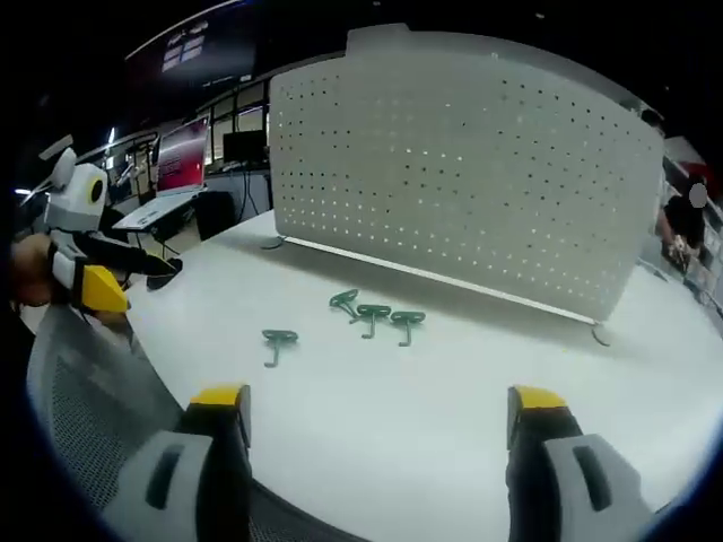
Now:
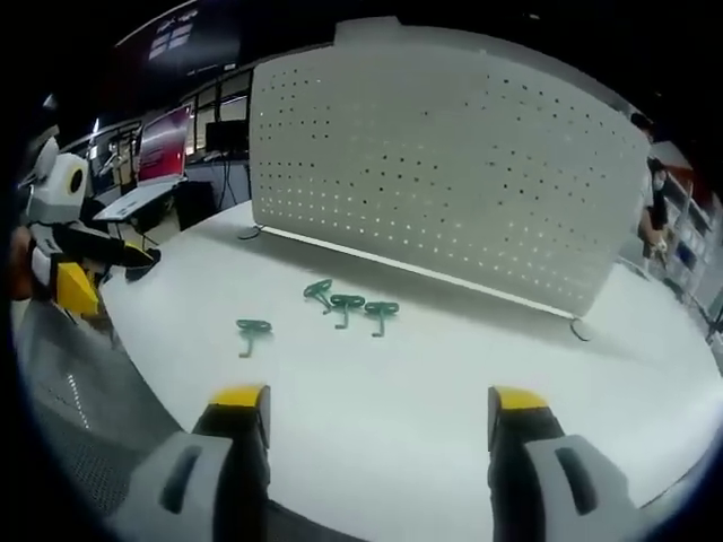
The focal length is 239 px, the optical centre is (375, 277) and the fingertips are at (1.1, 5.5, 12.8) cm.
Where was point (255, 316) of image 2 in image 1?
[281, 326]
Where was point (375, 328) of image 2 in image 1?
[402, 337]
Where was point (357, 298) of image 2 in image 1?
[384, 308]
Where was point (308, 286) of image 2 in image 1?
[334, 296]
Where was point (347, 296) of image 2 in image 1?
[373, 306]
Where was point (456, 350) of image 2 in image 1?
[481, 358]
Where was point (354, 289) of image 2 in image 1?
[379, 299]
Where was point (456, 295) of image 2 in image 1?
[481, 303]
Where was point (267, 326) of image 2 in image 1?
[293, 336]
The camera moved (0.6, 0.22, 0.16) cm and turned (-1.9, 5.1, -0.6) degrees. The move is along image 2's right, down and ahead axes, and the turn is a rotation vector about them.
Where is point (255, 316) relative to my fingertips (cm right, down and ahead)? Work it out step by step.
In image 1: (281, 326)
Lens distortion: small
Without the rotation = (281, 326) rotated by (1.9, -5.1, 0.6) degrees = (256, 318)
Parallax in y = 318 − 316 = 2 px, too small to triangulate
Estimated depth ≈ 27.9 cm
Right of the camera ≈ -15.7 cm
Down from the camera ≈ 5.1 cm
From the fingertips = (right, down, depth) − fingertips = (-15.7, 5.1, 27.9) − (1.1, 5.5, 12.8) = (-16.8, -0.4, 15.1) cm
If I closed now, would that point be between the fingertips? no
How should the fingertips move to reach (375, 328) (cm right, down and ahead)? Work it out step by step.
In image 1: (402, 337)
Lens distortion: small
Without the rotation = (402, 337) rotated by (1.9, -5.1, 0.6) degrees = (380, 328)
Parallax in x = 380 − 375 = 5 px, too small to triangulate
Estimated depth ≈ 29.0 cm
Right of the camera = (x − centre x) × depth ÷ focal length = (375 − 375) × 29.0 ÷ 239 = 0.0 cm
Down from the camera = (y − centre y) × depth ÷ focal length = (328 − 277) × 29.0 ÷ 239 = 6.2 cm
From the fingertips = (right, down, depth) − fingertips = (0.0, 6.2, 29.0) − (1.1, 5.5, 12.8) = (-1.1, 0.7, 16.2) cm
If I closed now, would that point be between the fingertips? no
